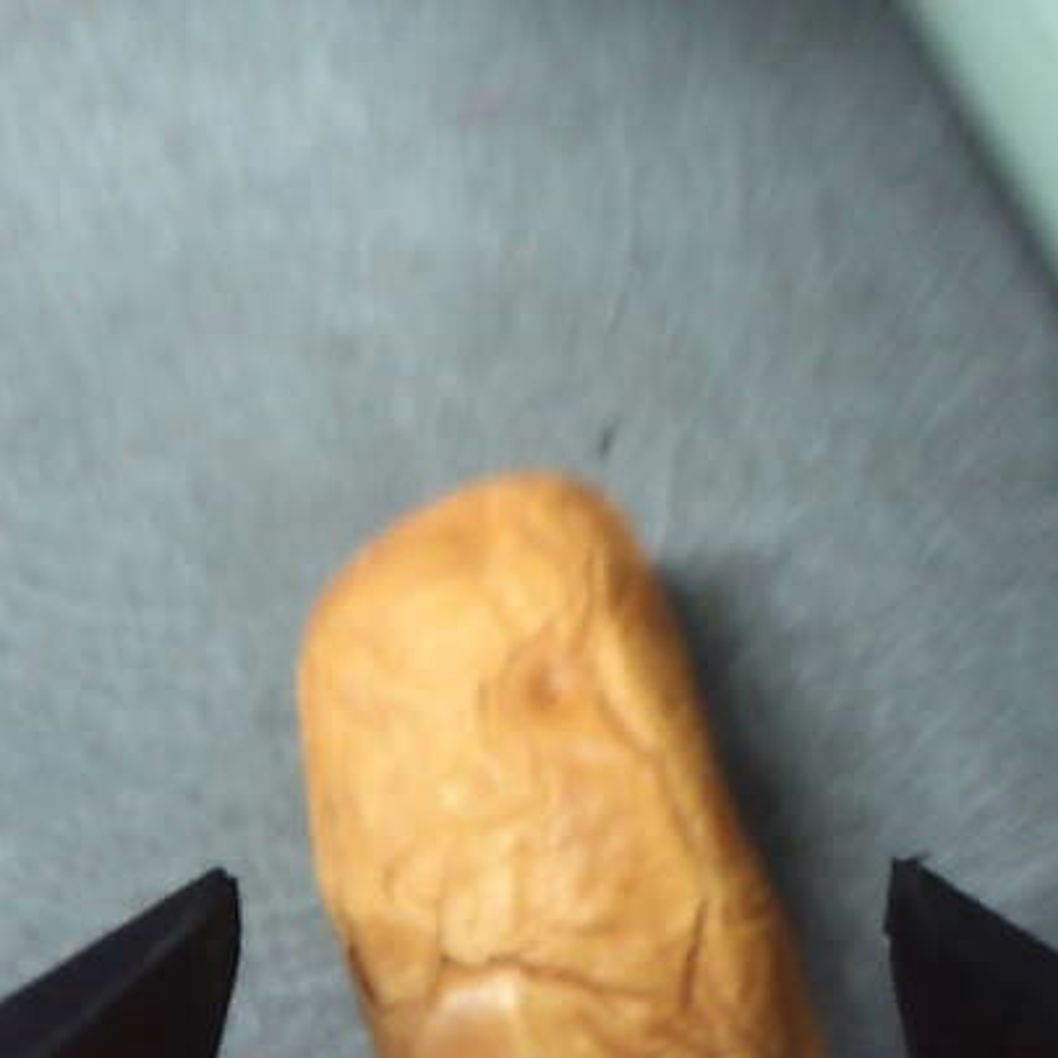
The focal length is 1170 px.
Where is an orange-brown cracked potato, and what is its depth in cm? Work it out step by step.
Pixel: (568, 939)
Edges: (349, 958), (735, 821)
Size in the image = √((735 - 349)² + (958 - 821)²) = 410 px
Real size ≈ 4.3 cm
Distance from the camera = focal length × real size / size in the image = 1170 × 4.3 / 410 = 12.3 cm
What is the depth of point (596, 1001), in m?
0.117
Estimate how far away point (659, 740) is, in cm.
12.5
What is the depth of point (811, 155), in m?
0.201
